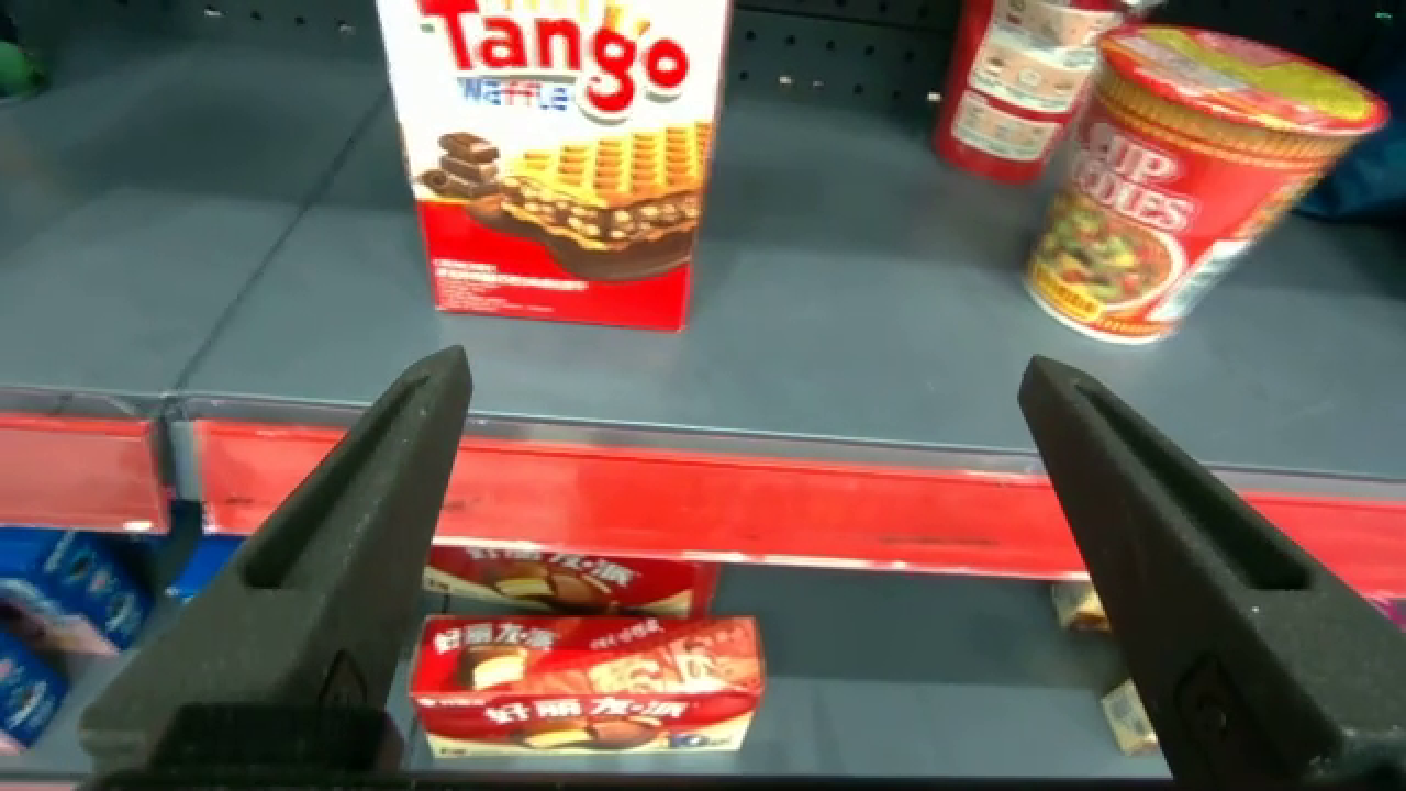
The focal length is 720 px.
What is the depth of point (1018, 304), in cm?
34.1
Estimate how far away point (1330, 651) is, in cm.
6.8
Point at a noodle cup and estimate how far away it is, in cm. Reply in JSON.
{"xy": [1189, 179], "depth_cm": 26.4}
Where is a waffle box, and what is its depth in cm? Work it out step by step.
Pixel: (550, 152)
Endpoints: (407, 165), (710, 165)
Span in pixels = 710 - 407 = 303 px
Actual span ~ 10.6 cm
Distance from the camera = focal length * actual span / span in pixels = 720 * 10.6 / 303 = 25.2 cm
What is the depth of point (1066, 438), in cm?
10.8
